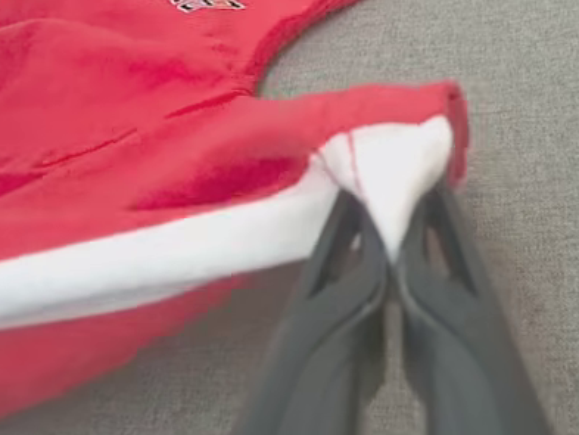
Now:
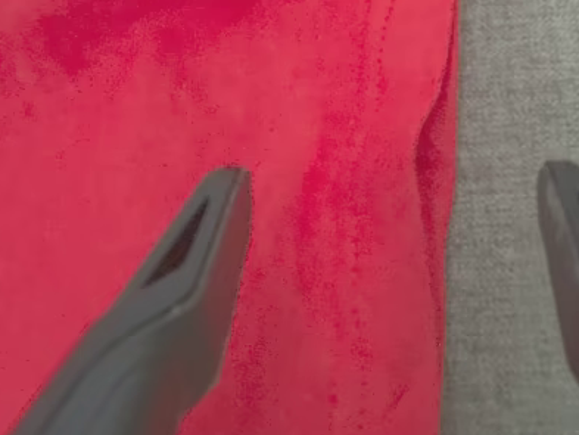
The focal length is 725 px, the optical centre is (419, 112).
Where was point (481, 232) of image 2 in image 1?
out of view
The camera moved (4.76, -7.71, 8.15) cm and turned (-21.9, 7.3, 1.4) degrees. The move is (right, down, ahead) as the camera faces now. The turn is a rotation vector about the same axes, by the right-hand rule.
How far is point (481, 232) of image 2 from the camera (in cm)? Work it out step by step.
Same point in image 1: out of view, so can't triangulate
Depth by eye ~ 12.9 cm
